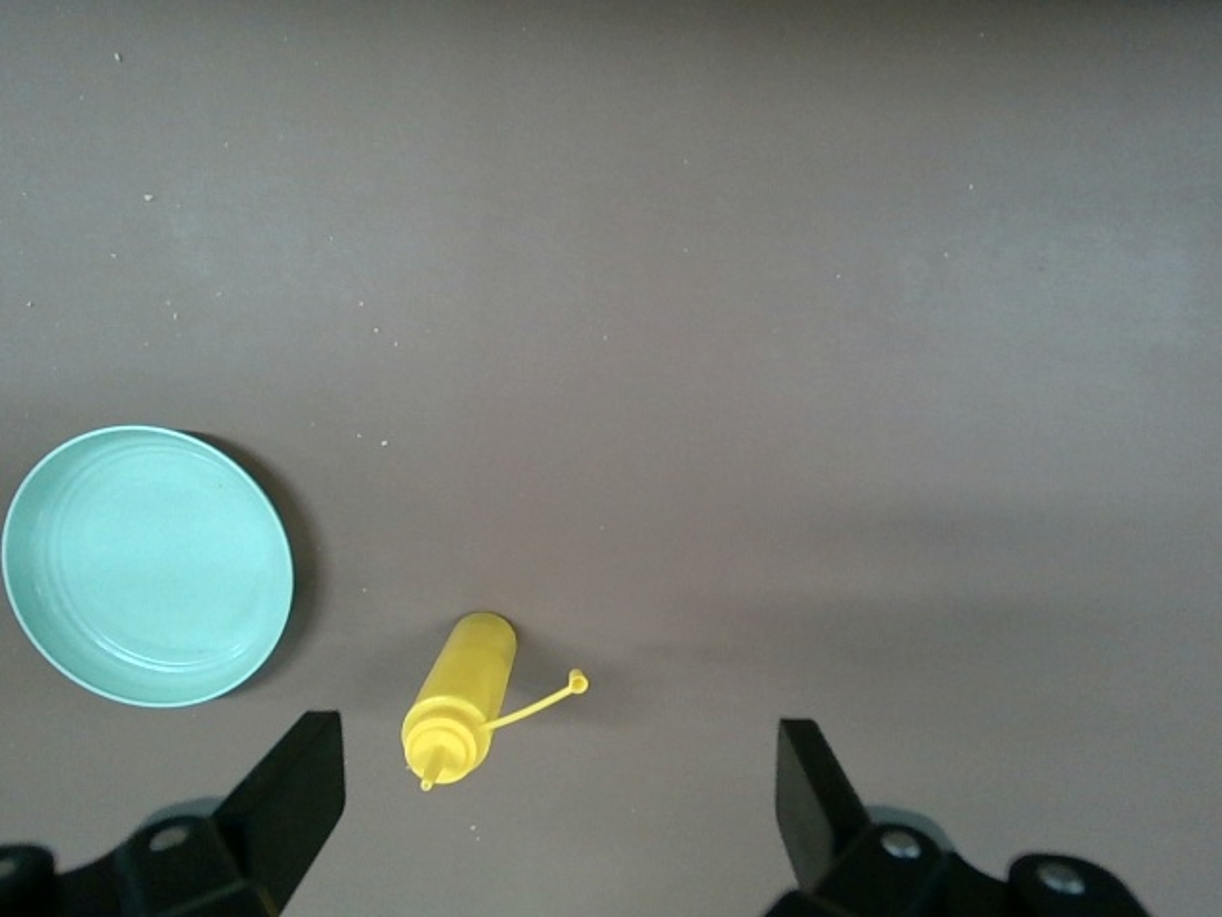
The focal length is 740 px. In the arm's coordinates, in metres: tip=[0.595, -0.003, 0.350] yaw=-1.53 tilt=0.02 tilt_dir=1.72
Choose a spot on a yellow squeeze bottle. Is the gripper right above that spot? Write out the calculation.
Yellow squeeze bottle: at (451, 721)
Where the gripper would land: (604, 488)
Offset right in the picture ≈ -0.077 m
Offset up in the picture ≈ -0.097 m
Picture right, in the arm's axes = (cos(yaw), sin(yaw)) = (cos(-1.53), sin(-1.53)) = (0.041, -0.999)
Picture up, in the arm's axes = (-sin(yaw), cos(yaw)) = (0.999, 0.041)
Move = offset right × picture right + offset up × picture up = -0.077 × (0.041, -0.999) + (-0.097) × (0.999, 0.041) = (-0.100, 0.073) m
New position = tip + move = (0.595, -0.003) + (-0.100, 0.073) = (0.495, 0.070) m
Distance to move = √((-0.100)² + 0.073²) = 0.124 m
Lined up (within 0.02 m)? 0.124 ≥ 0.02, so no
